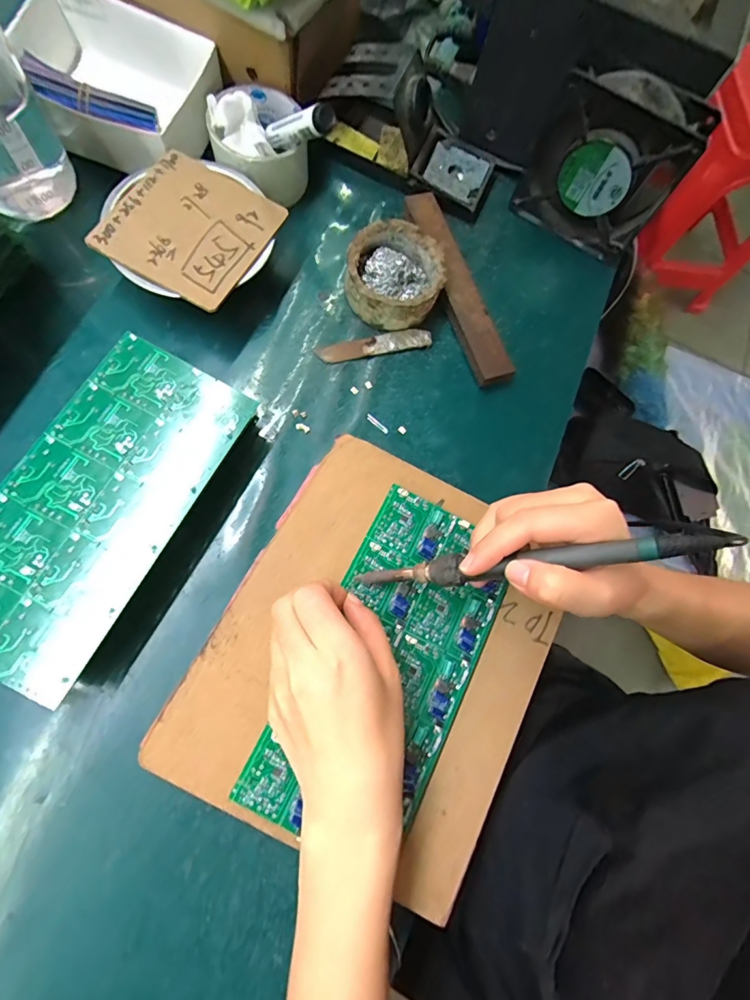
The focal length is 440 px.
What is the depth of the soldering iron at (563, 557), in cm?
25.4
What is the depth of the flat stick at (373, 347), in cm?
38.0
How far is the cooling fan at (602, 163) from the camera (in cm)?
38.3
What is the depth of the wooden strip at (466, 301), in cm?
39.9
